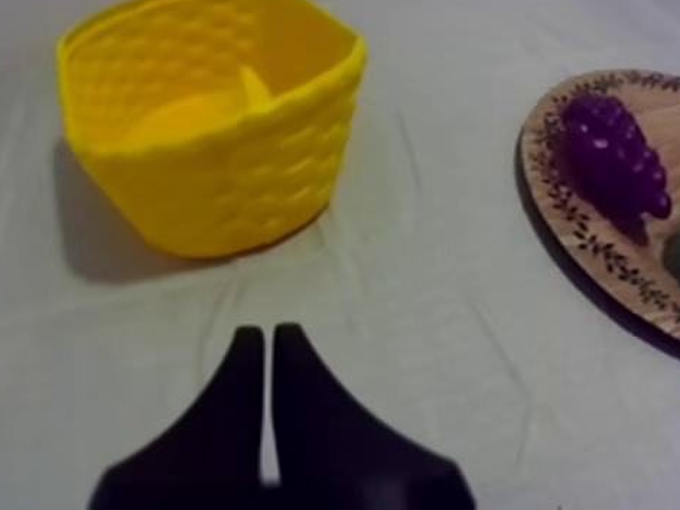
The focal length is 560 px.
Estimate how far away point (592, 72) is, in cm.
45.4
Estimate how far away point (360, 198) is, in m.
0.40
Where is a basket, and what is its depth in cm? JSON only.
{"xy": [211, 70], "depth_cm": 49.5}
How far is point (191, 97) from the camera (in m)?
0.50
